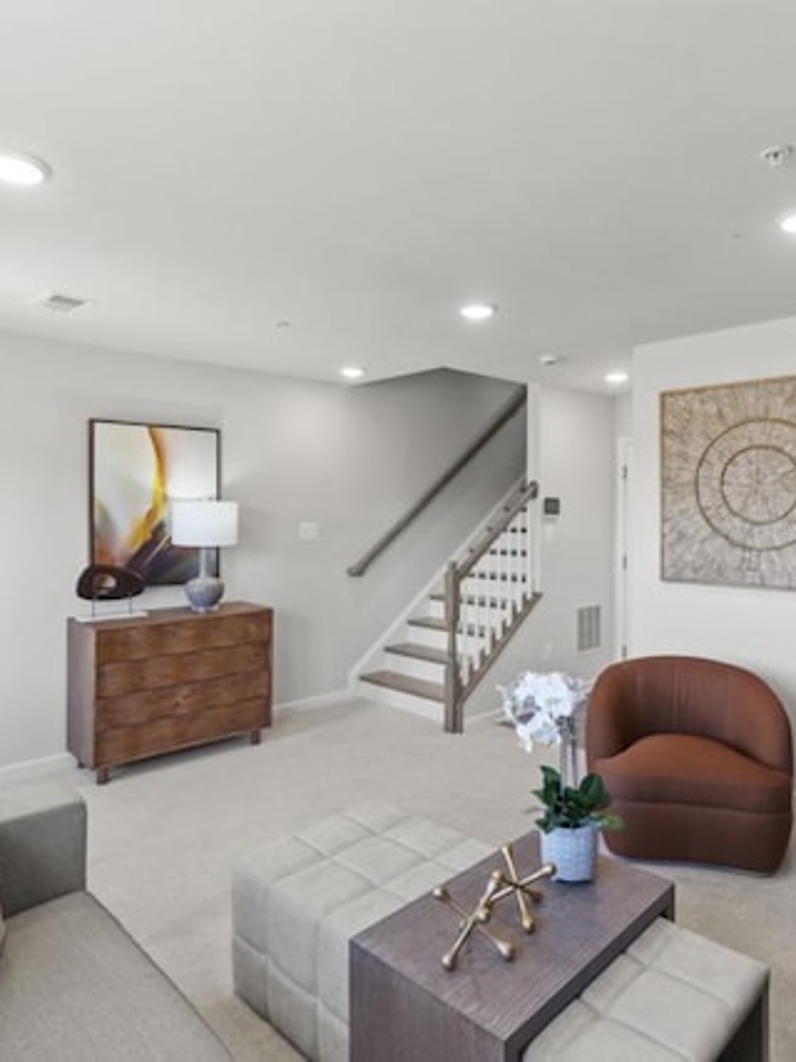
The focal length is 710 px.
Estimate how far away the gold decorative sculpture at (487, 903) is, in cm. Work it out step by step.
Edges: (507, 843), (507, 961)
Physical span ≈ 27.0 cm
Span in the image = 961 - 843 = 118 px
Distance = focal length × physical span / span in the image = 710 × 27.0 / 118 = 162.5 cm
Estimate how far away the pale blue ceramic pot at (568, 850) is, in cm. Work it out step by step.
Edges: (568, 827), (568, 883)
Physical span ≈ 13.9 cm
Span in the image = 883 - 827 = 56 px
Distance = focal length × physical span / span in the image = 710 × 13.9 / 56 = 176.2 cm
